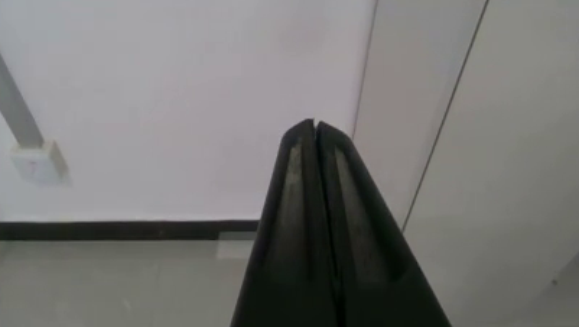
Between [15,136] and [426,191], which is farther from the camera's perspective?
[15,136]

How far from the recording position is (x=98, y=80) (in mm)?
825

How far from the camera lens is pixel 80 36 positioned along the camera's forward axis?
759mm

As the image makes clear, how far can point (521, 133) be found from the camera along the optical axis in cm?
48.8

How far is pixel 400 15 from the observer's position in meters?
0.594

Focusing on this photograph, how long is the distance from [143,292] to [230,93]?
0.563 metres

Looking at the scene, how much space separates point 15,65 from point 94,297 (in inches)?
22.78

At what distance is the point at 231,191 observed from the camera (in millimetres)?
1074

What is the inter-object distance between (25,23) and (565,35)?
743mm

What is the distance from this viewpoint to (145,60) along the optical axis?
2.607 ft

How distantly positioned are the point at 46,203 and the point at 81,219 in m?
0.089

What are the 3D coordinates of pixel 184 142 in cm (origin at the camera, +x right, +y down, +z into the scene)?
(-21.4, -4.3, 94.9)

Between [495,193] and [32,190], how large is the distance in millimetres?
953

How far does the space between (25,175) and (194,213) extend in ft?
1.225

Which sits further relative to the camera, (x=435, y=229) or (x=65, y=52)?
(x=65, y=52)

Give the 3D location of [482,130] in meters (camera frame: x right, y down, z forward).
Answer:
(0.194, -0.033, 0.481)

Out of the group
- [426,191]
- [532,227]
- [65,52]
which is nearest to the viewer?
[426,191]

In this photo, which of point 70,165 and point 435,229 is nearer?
point 435,229

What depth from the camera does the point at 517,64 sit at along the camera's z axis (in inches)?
16.42

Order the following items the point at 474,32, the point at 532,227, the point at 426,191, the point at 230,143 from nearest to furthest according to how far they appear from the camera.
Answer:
the point at 474,32 < the point at 426,191 < the point at 532,227 < the point at 230,143

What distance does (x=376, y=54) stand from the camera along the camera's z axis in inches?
28.85

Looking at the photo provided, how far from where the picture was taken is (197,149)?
96.5 cm

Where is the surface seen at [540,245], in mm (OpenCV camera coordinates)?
(358, 116, 684)
